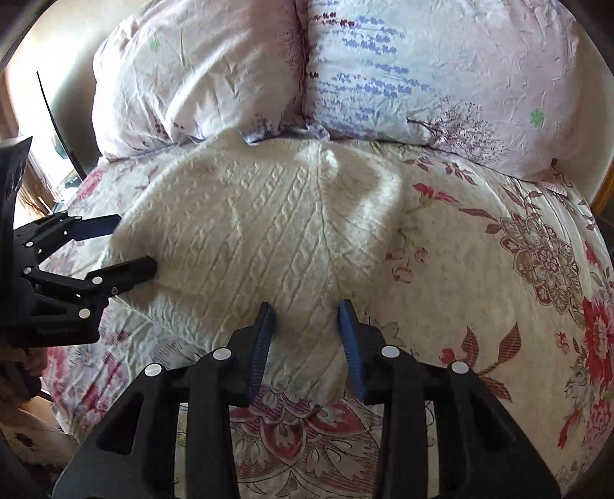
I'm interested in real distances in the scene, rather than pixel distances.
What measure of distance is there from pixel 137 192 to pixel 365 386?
0.395 metres

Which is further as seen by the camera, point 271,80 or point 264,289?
point 271,80

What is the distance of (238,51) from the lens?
0.217m

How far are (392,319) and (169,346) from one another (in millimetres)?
144

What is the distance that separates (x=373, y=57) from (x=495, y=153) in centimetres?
19.8

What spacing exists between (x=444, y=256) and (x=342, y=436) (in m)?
0.135

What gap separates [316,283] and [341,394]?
2.34 inches

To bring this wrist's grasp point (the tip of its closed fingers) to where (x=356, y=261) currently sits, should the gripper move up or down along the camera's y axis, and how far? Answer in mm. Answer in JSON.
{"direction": "up", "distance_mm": 30}

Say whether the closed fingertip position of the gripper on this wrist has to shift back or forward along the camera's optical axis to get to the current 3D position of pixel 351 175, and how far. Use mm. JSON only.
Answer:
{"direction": "forward", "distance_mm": 37}

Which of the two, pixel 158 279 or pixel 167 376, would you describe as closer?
pixel 167 376

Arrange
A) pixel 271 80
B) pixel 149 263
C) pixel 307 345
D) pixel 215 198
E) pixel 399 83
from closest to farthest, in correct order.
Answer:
pixel 307 345 < pixel 149 263 < pixel 215 198 < pixel 399 83 < pixel 271 80

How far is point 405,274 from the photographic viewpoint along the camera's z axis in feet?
0.479

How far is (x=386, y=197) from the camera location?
0.481 ft

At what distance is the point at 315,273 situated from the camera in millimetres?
121

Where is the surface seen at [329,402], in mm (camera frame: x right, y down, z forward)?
(11, 77, 100)

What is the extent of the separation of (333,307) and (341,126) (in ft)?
0.849

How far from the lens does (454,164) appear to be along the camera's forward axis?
21.8 centimetres

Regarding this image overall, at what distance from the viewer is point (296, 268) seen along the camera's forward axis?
0.408ft

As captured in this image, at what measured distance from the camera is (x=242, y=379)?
0.066 metres

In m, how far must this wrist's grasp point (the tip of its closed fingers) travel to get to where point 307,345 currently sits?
0.025

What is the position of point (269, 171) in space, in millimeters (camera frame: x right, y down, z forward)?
(-29, -61, 176)

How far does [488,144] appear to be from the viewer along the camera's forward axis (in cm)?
21.5

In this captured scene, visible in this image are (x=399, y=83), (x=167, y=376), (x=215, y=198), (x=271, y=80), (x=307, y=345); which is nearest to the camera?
(x=167, y=376)

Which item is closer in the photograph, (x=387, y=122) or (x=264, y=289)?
(x=264, y=289)

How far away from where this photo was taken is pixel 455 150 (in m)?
0.243

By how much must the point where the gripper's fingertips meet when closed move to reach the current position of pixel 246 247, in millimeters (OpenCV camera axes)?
(-36, -37, 4)

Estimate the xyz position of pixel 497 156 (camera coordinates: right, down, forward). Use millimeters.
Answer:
(253, -124, 220)
